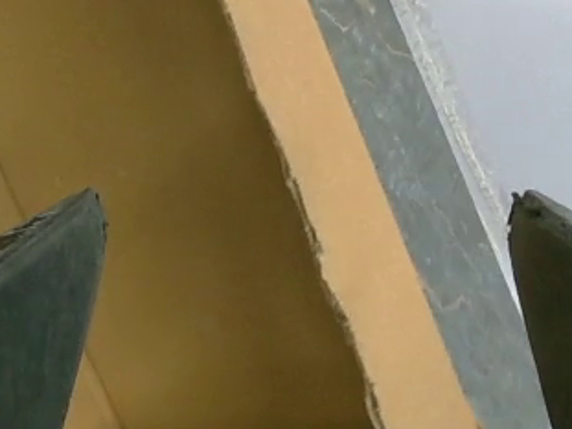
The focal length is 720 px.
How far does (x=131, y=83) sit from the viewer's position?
0.930 feet

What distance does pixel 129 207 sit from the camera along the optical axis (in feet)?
1.015

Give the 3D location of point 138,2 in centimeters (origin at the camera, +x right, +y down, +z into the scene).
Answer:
(-5.6, -8.0, 26.7)

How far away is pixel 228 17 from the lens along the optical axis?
0.191 meters

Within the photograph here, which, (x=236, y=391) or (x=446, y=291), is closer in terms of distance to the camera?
(x=236, y=391)

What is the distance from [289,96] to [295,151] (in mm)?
18

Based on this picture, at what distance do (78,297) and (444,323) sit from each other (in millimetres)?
548

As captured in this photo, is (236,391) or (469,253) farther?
(469,253)

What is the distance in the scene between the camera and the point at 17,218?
13.43 inches

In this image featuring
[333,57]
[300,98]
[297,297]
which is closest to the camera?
[300,98]

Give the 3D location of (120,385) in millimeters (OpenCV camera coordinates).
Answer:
(-78, 80, 356)

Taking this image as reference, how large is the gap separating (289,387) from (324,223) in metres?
0.117

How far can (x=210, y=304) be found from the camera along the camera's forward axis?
30.9 centimetres

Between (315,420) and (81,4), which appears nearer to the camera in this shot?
(81,4)

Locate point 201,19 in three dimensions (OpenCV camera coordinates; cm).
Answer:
(-3.1, -7.1, 25.7)

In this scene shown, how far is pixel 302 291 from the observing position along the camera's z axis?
11.19 inches

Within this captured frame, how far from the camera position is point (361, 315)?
22.0 centimetres

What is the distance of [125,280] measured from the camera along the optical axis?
327 mm

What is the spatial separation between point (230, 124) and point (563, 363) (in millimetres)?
172

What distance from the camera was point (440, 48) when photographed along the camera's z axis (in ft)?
2.287

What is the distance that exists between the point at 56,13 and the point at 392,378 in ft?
0.631

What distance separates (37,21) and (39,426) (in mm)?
216

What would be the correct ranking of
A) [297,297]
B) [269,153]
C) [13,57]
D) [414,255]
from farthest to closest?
[414,255], [13,57], [297,297], [269,153]
